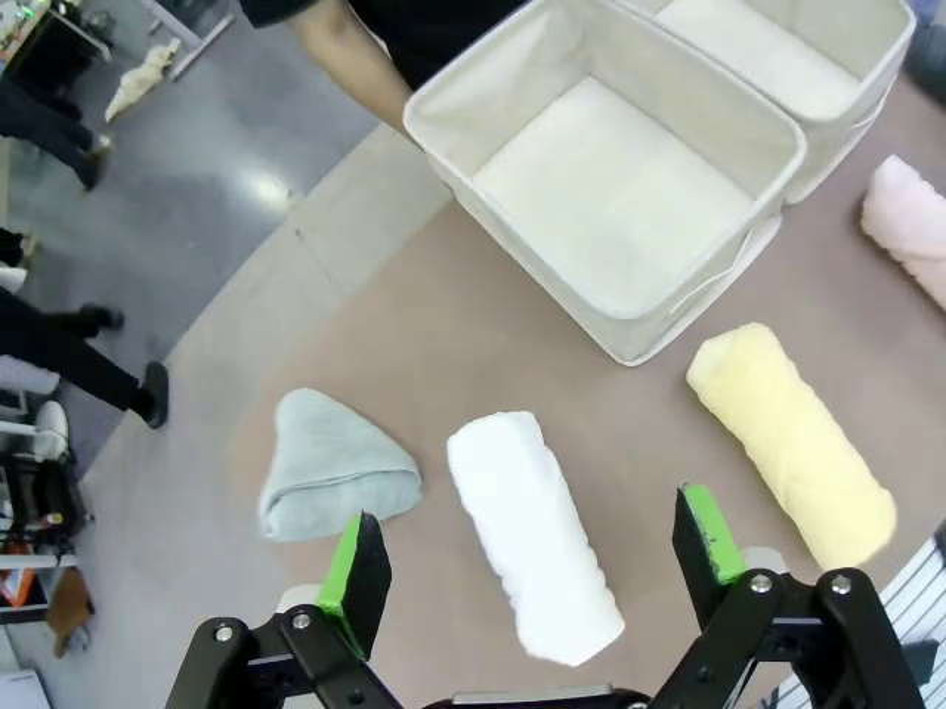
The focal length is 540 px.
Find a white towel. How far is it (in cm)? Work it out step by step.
Pixel: (507, 476)
Edges: (487, 559), (579, 521)
Span in pixels = √((579 - 487)² + (559 - 521)²) = 100 px
Physical span ≈ 8.1 cm
Distance = focal length · physical span / span in pixels = 540 · 8.1 / 100 = 43.7 cm
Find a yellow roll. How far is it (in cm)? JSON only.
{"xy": [744, 377], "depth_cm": 37.1}
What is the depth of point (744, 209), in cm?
45.7
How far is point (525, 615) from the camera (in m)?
0.400
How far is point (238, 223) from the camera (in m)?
1.919
